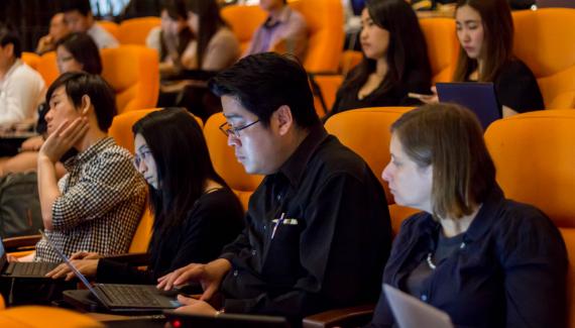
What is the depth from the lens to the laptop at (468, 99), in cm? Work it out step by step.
Edges: (439, 100), (497, 100)
Physical size across the view ≈ 19.7 cm
Size in the image = 497 − 439 = 58 px
Focal length ≈ 1650 px
Distance = focal length × physical size / size in the image = 1650 × 19.7 / 58 = 560.4 cm
